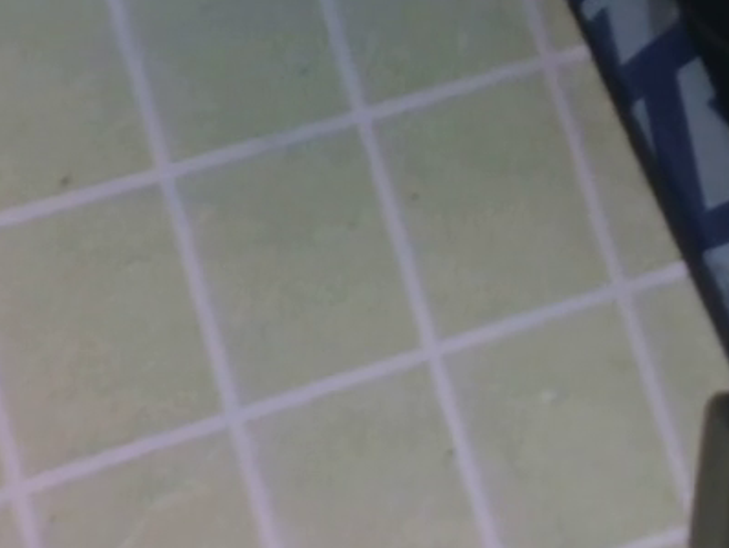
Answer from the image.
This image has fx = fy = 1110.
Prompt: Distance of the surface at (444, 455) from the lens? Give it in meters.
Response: 0.215 meters

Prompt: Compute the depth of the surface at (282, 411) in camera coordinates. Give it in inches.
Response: 8.3 inches

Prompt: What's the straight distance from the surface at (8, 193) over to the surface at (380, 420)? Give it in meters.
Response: 0.083 meters

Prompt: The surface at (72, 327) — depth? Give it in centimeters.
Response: 20.9 centimeters

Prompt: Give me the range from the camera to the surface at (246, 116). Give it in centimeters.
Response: 21.8 centimeters

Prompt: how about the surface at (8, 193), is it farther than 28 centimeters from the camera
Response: no

